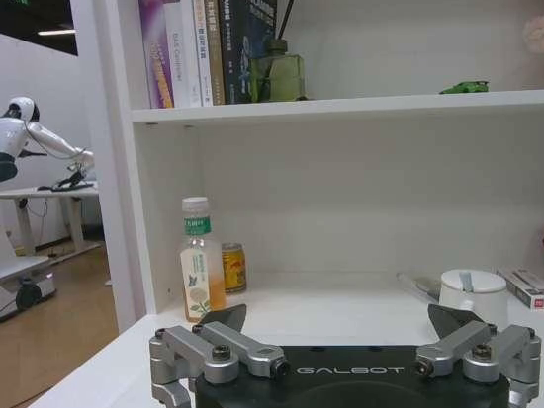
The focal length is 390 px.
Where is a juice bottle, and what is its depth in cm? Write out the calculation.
Pixel: (201, 251)
Endpoints: (180, 260), (220, 256)
Size in the image = √((220 − 180)² + (260 − 256)²) = 40 px
Real size ≈ 6.3 cm
Depth = focal length × real size / size in the image = 390 × 6.3 / 40 = 61.4 cm
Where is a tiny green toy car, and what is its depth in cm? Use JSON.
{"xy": [471, 86], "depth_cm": 58.8}
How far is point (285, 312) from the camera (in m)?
0.673
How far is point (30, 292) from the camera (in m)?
2.601
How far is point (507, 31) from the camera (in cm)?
72.7
